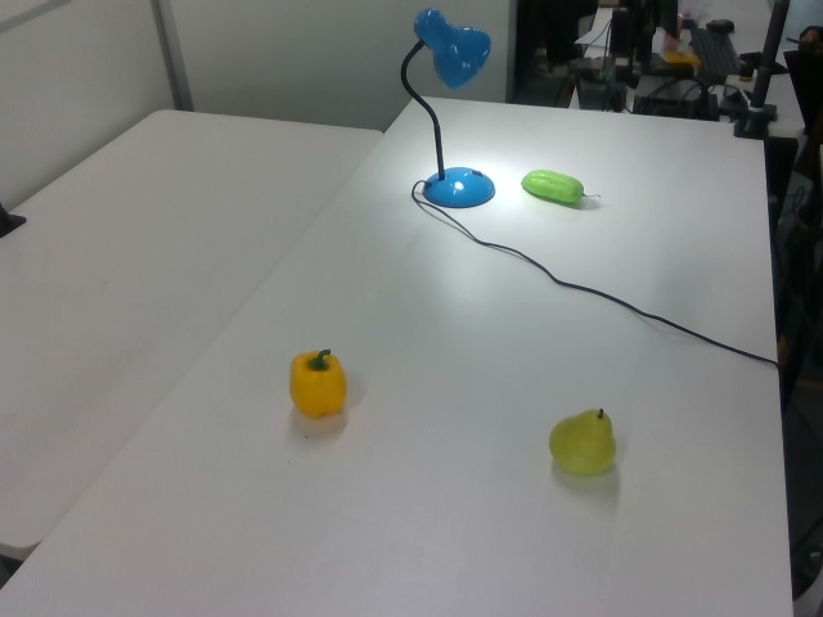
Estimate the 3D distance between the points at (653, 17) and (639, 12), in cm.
5.4
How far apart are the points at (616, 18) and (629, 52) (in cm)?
4.8
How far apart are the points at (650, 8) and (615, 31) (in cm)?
8.2
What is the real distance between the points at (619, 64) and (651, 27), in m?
0.095
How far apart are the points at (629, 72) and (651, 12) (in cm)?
9.0
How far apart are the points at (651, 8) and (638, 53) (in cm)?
8.7
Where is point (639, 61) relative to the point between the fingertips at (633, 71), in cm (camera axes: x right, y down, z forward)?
1.9, -2.5, 3.1
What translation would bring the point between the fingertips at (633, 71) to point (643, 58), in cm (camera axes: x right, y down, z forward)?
2.3, -2.7, 2.6
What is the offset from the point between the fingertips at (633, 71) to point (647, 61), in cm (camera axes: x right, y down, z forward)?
2.8, -2.3, 2.5
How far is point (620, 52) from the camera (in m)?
1.074
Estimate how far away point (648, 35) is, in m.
1.159
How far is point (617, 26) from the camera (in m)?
1.063
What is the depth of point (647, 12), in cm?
108.4
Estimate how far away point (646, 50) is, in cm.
117.2
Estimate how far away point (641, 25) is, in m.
1.083
